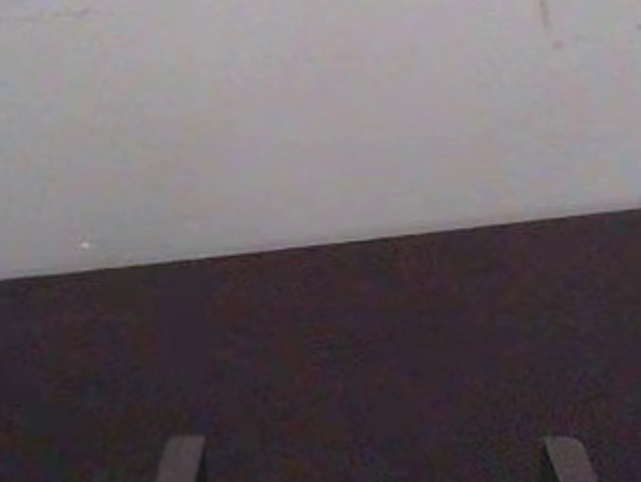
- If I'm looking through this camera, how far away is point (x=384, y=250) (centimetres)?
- 42.1 centimetres
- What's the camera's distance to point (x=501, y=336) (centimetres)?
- 35.3 centimetres
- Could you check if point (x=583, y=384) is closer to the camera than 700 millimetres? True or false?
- true
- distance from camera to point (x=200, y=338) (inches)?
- 15.3 inches
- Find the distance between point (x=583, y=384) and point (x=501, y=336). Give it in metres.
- 0.042 metres
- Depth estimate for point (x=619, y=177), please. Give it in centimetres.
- 41.1 centimetres
